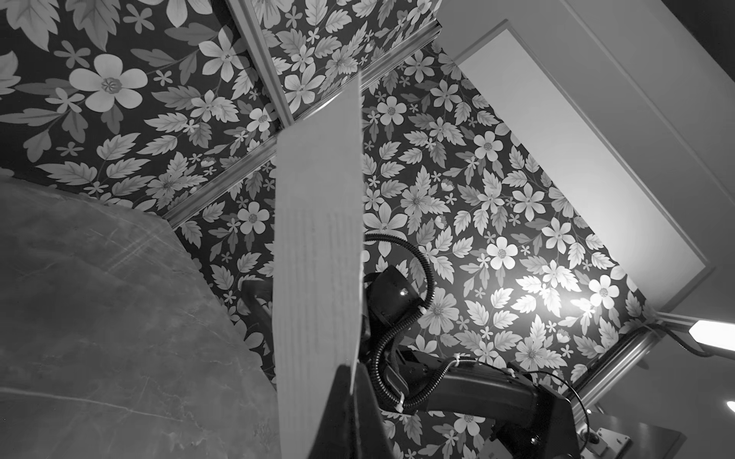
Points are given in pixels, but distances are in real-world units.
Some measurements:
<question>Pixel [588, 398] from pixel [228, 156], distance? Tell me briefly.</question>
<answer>The distance is about 114.4 centimeters.</answer>
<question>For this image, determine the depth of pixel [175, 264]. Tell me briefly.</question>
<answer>Around 56.8 centimeters.</answer>
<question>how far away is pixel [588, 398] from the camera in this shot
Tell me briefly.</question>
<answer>About 70.1 centimeters from the camera.</answer>
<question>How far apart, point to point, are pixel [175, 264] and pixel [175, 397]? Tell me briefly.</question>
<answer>About 28.5 centimeters.</answer>
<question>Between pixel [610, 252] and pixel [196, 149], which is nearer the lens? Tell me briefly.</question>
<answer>Pixel [196, 149], it seems.</answer>
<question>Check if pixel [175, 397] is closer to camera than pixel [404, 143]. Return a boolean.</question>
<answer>true</answer>
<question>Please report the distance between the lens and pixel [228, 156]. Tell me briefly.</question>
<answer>Roughly 66.5 centimeters from the viewpoint.</answer>
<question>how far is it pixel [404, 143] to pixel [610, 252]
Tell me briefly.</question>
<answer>It's about 70.5 centimeters.</answer>
